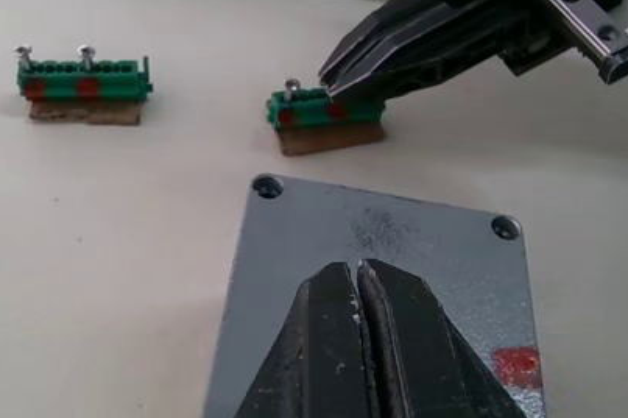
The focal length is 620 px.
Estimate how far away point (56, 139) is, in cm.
23.0
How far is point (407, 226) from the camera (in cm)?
15.3
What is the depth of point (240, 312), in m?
0.140
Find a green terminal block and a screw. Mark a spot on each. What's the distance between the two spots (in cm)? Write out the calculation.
Green terminal block: at (293, 108), depth ≈ 23.3 cm
Screw: at (86, 50), depth ≈ 22.3 cm
Difference across the image ≈ 7.8 cm
Depth difference = 23.3 - 22.3 = 1.0 cm
Straight-line distance = √(difference across the image² + depth difference²) = √(7.8² + 1.0²) = 7.9 cm
